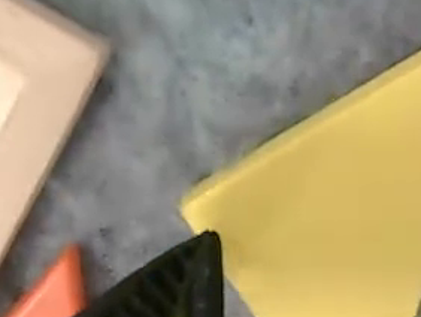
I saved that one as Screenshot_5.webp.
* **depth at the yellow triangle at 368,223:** 13.5 cm
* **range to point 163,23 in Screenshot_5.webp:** 12.6 cm
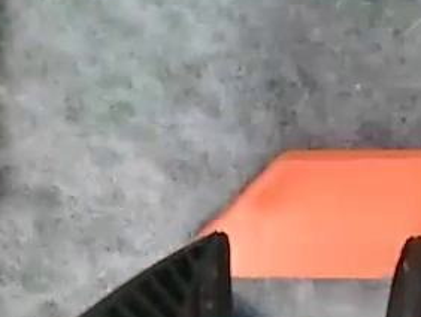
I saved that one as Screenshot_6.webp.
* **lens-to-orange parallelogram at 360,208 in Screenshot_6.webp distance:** 14.1 cm
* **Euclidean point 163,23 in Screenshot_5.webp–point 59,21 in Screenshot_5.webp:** 1.9 cm
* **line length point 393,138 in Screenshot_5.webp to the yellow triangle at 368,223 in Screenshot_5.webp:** 1.8 cm
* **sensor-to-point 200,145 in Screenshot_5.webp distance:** 13.4 cm
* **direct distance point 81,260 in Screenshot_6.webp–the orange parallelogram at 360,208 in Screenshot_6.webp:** 6.4 cm
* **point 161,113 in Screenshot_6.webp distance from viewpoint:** 14.2 cm
